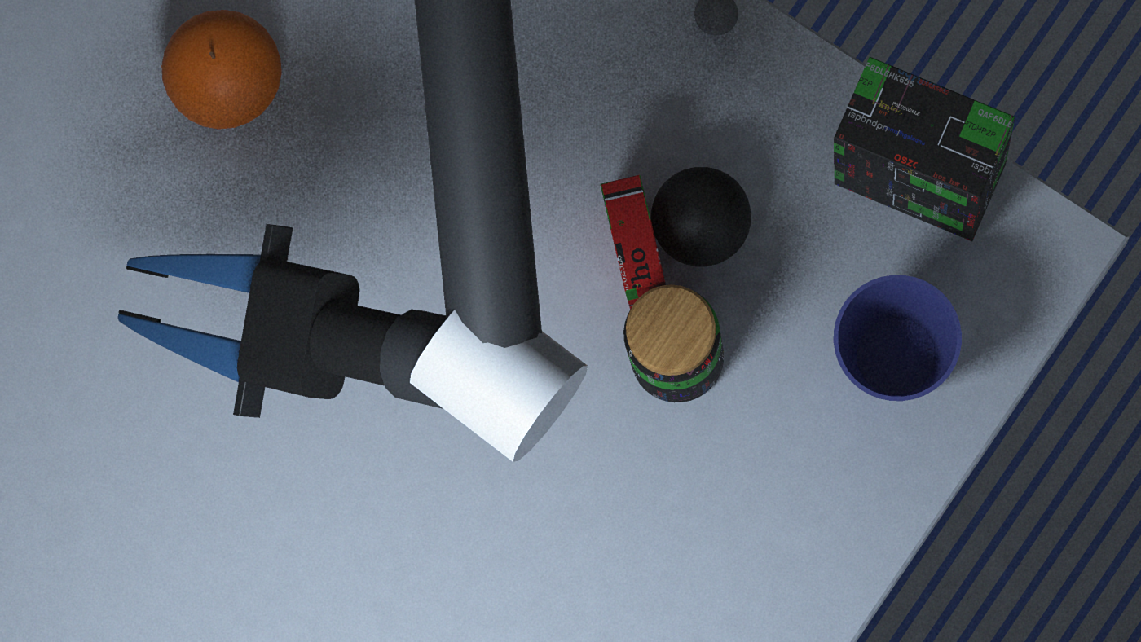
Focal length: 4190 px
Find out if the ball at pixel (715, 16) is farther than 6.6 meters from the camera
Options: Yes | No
No
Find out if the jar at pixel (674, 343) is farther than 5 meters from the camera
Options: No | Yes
No
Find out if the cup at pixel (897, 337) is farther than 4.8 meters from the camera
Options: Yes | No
No
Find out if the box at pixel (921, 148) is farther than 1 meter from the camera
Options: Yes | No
Yes
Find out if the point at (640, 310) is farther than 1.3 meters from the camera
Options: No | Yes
Yes
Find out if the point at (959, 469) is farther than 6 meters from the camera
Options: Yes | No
No
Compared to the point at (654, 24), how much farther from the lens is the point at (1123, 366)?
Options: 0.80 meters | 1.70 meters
0.80 meters
